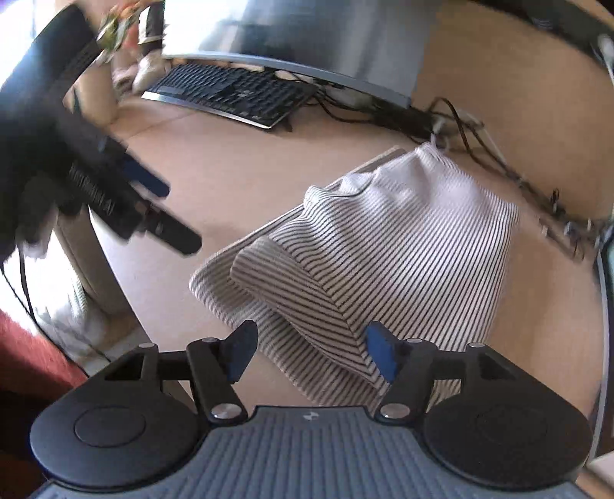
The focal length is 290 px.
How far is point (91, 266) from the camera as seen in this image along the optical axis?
23.59 inches

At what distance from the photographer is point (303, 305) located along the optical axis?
0.17 meters

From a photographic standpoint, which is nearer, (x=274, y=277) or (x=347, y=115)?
(x=274, y=277)

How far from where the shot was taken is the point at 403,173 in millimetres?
280

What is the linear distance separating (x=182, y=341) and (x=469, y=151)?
1.450 feet

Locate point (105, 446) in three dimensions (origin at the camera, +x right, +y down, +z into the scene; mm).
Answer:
(-40, 36, 36)

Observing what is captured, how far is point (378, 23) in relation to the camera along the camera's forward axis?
0.25 m

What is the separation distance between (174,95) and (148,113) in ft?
0.22

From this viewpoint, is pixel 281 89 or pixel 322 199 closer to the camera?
pixel 322 199

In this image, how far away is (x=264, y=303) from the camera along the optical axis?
6.54 inches

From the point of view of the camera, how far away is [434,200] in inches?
10.32

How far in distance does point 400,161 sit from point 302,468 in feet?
1.01

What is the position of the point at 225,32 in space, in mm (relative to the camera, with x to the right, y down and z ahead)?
(-161, -430, 392)

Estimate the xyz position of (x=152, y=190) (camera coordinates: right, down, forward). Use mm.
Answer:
(-134, -60, 210)

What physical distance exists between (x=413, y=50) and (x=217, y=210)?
0.28 m

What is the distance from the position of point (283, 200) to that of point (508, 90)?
0.42 metres

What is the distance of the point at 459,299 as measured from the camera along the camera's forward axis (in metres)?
0.19

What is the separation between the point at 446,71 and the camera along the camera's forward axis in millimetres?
381

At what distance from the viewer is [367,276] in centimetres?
19.4

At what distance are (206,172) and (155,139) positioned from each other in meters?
0.16

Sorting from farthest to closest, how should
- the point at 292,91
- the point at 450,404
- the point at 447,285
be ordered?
the point at 292,91 > the point at 447,285 > the point at 450,404

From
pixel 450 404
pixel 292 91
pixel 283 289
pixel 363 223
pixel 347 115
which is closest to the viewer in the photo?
pixel 450 404
